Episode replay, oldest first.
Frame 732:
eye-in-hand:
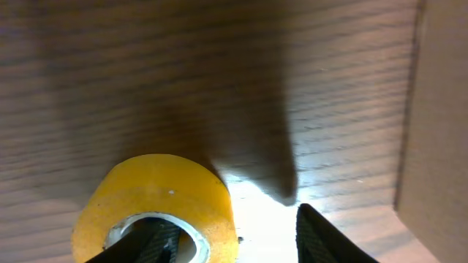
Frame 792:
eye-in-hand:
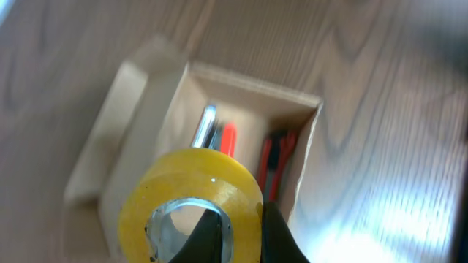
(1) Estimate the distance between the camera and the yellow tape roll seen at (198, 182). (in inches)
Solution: Looks like 3.0in.
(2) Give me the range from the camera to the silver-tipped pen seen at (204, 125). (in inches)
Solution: Depth: 12.6in.
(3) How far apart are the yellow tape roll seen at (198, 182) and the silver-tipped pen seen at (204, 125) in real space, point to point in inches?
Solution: Estimated: 9.8in.
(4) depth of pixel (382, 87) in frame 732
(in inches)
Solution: I'd say 3.3in.
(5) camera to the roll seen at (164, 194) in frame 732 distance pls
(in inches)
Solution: I'd estimate 2.8in.
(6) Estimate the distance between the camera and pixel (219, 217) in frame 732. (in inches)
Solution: Maybe 3.0in.
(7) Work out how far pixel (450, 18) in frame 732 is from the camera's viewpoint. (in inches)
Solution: I'd say 2.6in.
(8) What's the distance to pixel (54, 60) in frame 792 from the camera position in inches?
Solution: Pixel (54, 60) in frame 792 sits about 14.9in away.
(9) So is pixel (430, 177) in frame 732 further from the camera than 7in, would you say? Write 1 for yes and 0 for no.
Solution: 0
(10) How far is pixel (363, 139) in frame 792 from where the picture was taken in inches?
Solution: 12.1in, roughly.
